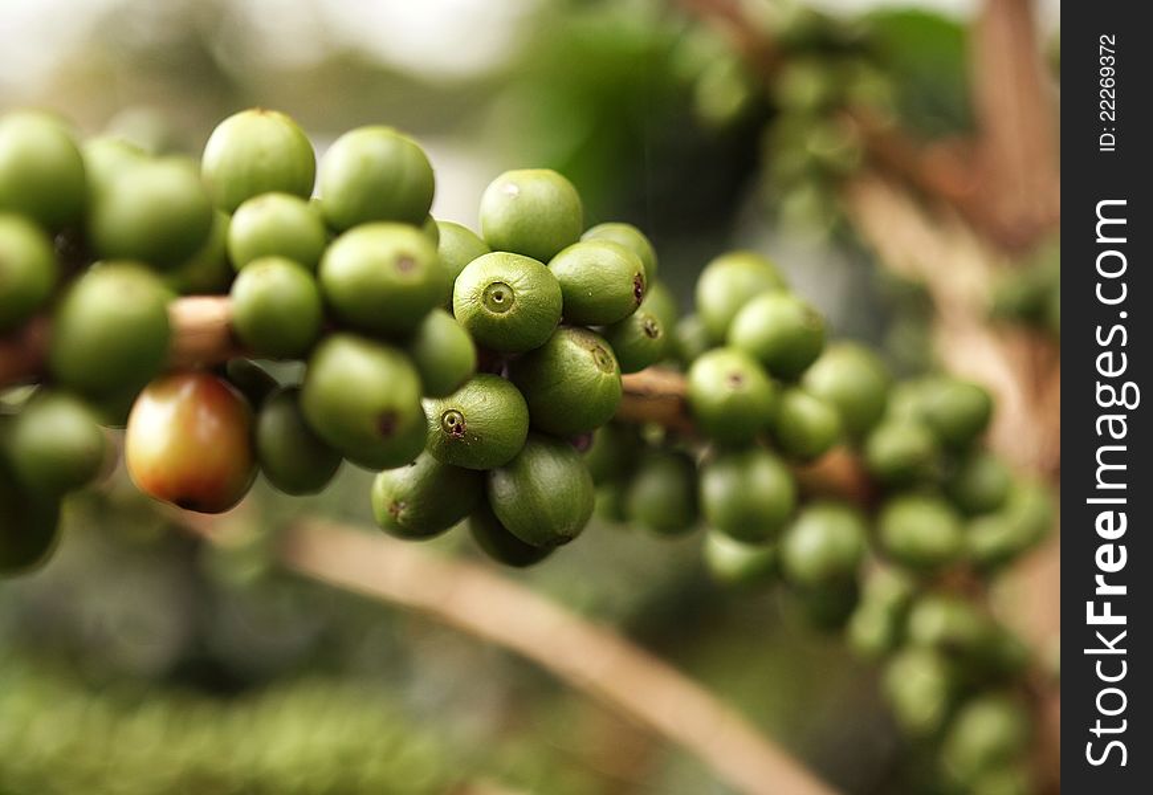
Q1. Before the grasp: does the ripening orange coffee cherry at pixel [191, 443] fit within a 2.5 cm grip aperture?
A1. Yes

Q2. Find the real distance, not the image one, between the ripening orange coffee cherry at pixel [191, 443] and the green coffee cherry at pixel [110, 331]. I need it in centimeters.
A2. 2.0 cm

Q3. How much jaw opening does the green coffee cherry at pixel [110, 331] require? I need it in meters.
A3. 0.013 m

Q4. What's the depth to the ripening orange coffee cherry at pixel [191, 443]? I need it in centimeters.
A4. 15.0 cm

